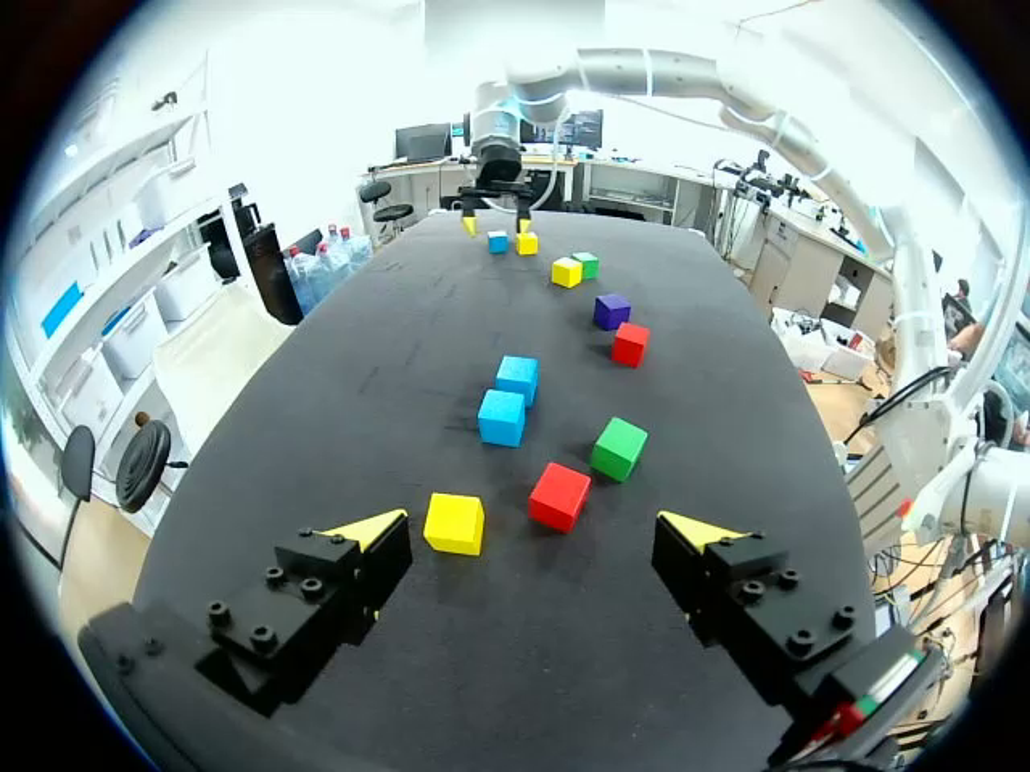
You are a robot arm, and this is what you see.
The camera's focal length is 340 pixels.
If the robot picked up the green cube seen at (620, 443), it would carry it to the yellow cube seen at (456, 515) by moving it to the left in the frame.
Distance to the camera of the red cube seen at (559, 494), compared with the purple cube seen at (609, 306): closer.
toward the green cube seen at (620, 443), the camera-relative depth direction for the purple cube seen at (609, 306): closer
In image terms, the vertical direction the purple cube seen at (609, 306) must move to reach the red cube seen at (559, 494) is down.
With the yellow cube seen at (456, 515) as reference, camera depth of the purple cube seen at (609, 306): farther.
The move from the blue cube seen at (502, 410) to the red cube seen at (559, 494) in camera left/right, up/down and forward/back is 4 centimetres right, 5 centimetres down and 5 centimetres back.
